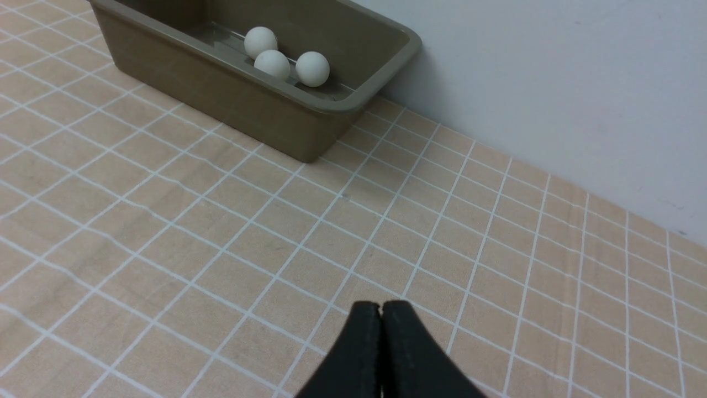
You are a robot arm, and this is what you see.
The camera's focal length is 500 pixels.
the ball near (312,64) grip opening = 3.8 centimeters
